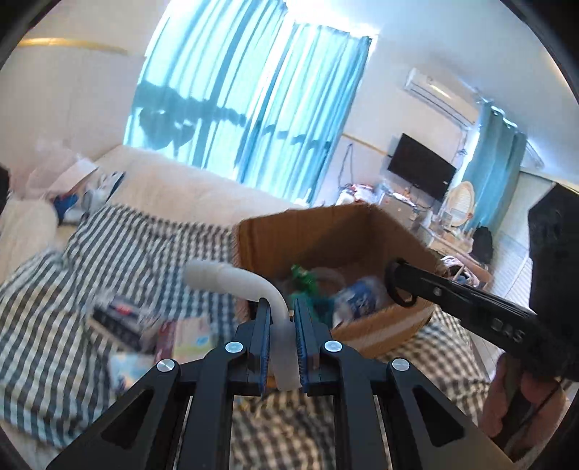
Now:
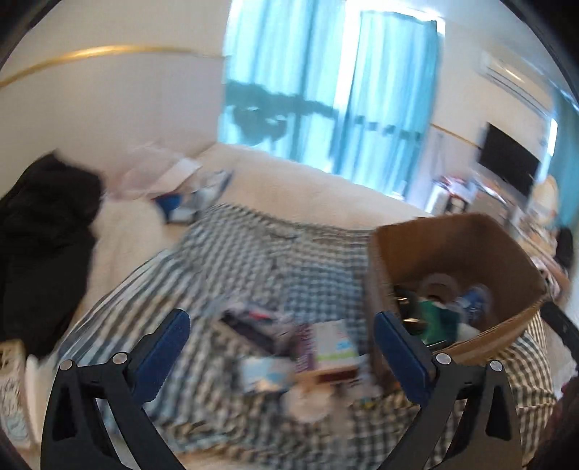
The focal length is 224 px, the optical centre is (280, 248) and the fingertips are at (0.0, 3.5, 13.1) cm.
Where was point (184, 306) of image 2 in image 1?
[58, 301]
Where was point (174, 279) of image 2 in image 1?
[52, 275]
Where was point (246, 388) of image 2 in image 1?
[114, 384]
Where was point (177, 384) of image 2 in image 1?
[52, 377]
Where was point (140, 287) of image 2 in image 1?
[25, 280]
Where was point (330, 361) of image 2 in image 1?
[186, 355]
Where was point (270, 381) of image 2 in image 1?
[135, 376]
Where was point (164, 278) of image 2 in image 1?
[44, 273]
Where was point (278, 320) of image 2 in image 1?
[143, 316]
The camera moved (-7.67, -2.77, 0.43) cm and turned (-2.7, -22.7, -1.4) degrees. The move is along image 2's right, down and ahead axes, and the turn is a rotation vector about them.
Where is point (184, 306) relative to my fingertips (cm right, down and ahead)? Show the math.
Match in image 1: (58, 301)
Lens distortion: too large to triangulate
Depth by eye ≈ 28.9 cm
Right of the camera ≈ -13.6 cm
Down from the camera ≈ 8.2 cm
From the fingertips = (right, down, depth) - fingertips = (-13.6, 8.2, 28.9) - (0.0, 3.5, 13.1) = (-13.6, 4.7, 15.8) cm
Is that point where the fingertips would close? no
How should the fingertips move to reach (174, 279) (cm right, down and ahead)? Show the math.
Match in image 1: (52, 275)
Lens distortion: too large to triangulate
Depth by eye ≈ 30.1 cm
Right of the camera ≈ -15.6 cm
Down from the camera ≈ 4.6 cm
From the fingertips = (right, down, depth) - fingertips = (-15.6, 4.6, 30.1) - (0.0, 3.5, 13.1) = (-15.6, 1.1, 17.0) cm
Is that point where the fingertips would close? no
